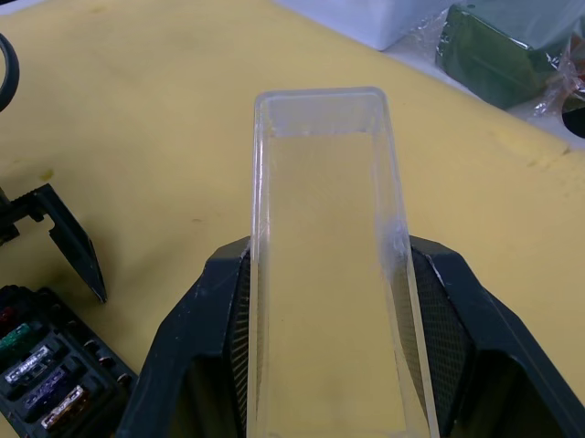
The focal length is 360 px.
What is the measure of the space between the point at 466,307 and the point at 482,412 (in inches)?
0.72

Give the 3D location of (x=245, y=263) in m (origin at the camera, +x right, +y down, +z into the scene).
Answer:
(-0.010, 0.010, 0.080)

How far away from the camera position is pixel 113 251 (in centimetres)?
23.4

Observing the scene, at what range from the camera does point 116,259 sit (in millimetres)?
230

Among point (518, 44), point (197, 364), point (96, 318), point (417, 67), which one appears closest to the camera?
point (197, 364)

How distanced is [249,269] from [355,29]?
43.4 cm

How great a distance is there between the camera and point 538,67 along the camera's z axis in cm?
33.5

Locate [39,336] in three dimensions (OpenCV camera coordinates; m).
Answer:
(-0.127, 0.059, 0.179)

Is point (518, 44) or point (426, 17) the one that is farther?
point (426, 17)

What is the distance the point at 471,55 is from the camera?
0.364 meters

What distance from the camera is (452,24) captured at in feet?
1.232

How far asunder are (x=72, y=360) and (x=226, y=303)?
150 millimetres

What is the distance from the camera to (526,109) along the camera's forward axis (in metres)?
0.352

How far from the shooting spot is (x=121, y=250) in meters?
0.234

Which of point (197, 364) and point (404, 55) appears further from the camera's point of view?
point (404, 55)

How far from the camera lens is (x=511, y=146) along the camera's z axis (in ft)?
0.982

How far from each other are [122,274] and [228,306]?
0.611ft
